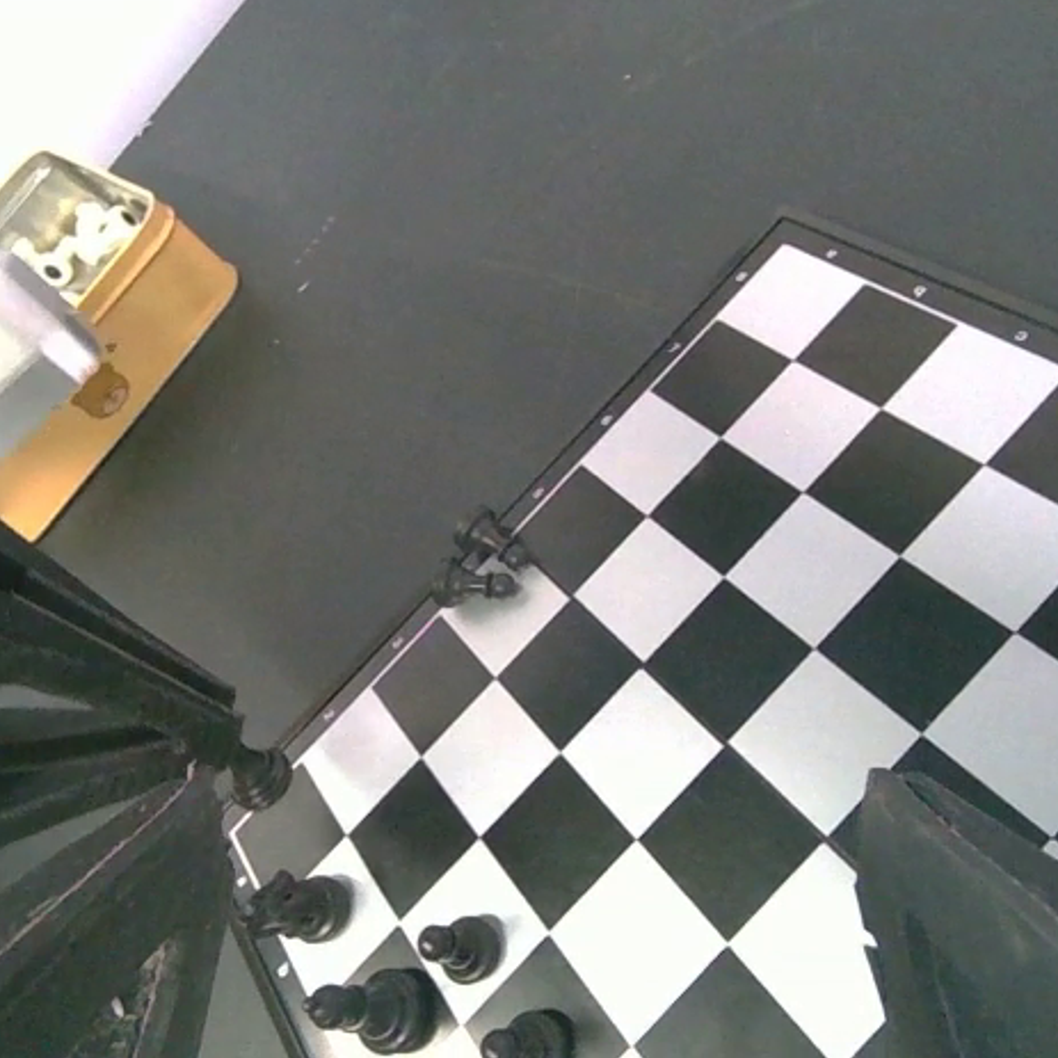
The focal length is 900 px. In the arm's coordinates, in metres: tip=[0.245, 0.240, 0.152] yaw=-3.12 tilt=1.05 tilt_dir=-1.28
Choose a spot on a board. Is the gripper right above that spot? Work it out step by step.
Board: pixel (899, 522)
Spot straight below the gripper: (790, 939)
Gap right in the picture ≈ 0.042 m
Gap up in the picture ≈ 0.094 m
Picture right, in the arm's axes = (cos(yaw), sin(yaw)) = (cos(-3.12), sin(-3.12)) = (-1.000, -0.022)
Picture up, in the arm's axes = (-sin(yaw), cos(yaw)) = (0.022, -1.000)
Move = gap right × picture right + gap up × picture up = 0.042 × (-1.000, -0.022) + 0.094 × (0.022, -1.000) = (-0.040, -0.095) m
Goal = tip + move = (0.245, 0.240) + (-0.040, -0.095) = (0.205, 0.145) m
Length of the move = √((-0.040)² + (-0.095)²) = 0.103 m
Lined up (within 0.02 m)? 0.103 ≥ 0.02, so no
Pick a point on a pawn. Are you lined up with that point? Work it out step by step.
Pawn: pixel (467, 947)
Spot straight below the gripper: (790, 939)
Gap right in the picture ≈ -0.076 m
Gap up in the picture ≈ 0.001 m
Picture right, in the arm's axes = (cos(yaw), sin(yaw)) = (cos(-3.12), sin(-3.12)) = (-1.000, -0.022)
Picture up, in the arm's axes = (-sin(yaw), cos(yaw)) = (0.022, -1.000)
Move = gap right × picture right + gap up × picture up = -0.076 × (-1.000, -0.022) + 0.001 × (0.022, -1.000) = (0.076, 0.001) m
Goal = tip + move = (0.245, 0.240) + (0.076, 0.001) = (0.321, 0.241) m
Length of the move = √(0.076² + 0.001²) = 0.076 m
Lined up (within 0.02 m)? 0.076 ≥ 0.02, so no
